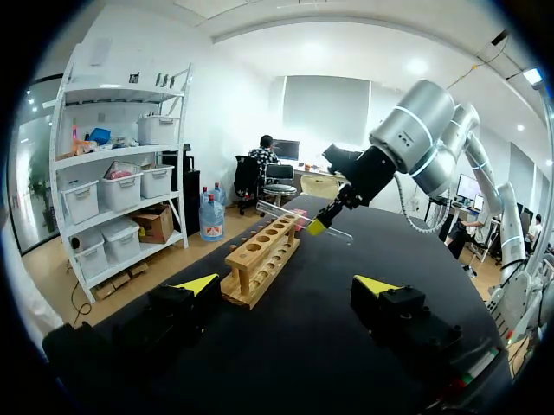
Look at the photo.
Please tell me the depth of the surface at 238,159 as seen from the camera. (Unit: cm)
~244 centimetres.
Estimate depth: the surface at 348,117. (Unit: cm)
~247 centimetres.
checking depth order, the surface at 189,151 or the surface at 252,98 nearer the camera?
The surface at 189,151.
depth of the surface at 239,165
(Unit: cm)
~246 centimetres.
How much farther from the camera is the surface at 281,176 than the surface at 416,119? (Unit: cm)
~187 centimetres.
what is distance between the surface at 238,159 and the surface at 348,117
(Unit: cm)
~181 centimetres.
